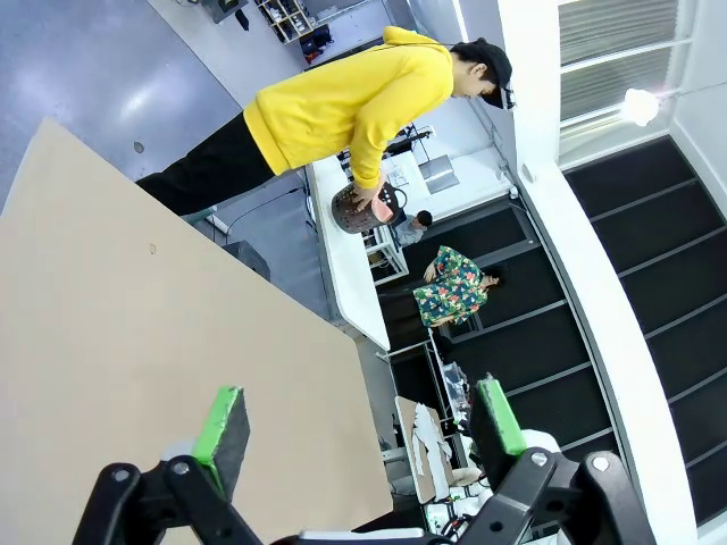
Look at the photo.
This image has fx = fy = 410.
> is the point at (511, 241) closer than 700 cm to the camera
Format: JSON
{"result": true}
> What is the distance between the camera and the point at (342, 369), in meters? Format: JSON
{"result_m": 1.19}
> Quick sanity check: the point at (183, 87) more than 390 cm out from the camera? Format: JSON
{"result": false}
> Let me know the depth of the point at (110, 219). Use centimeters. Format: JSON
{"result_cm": 51}
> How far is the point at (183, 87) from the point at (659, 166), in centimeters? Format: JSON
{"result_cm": 541}
